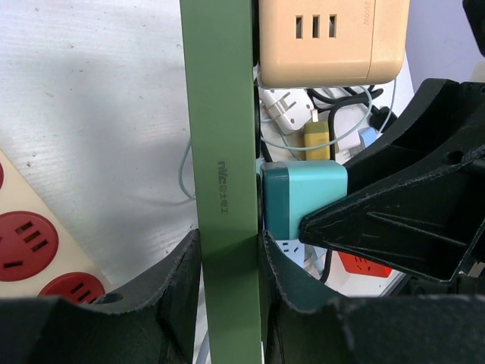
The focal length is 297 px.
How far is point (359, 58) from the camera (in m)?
0.11
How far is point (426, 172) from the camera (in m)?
0.14
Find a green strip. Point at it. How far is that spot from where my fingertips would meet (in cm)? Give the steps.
Where the fingertips would meet: at (231, 233), depth: about 14.8 cm
Green strip: at (221, 152), depth: about 13.0 cm
Ahead = object depth - fingertip depth = 13.0 - 14.8 = -1.8 cm
Right of the fingertips: about -0.3 cm
Down from the fingertips: about -3.9 cm
Straight-line distance = sqrt(ahead^2 + right^2 + down^2) = sqrt((-1.8)^2 + (-0.3)^2 + (-3.9)^2) = 4.3 cm
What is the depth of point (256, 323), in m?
0.15
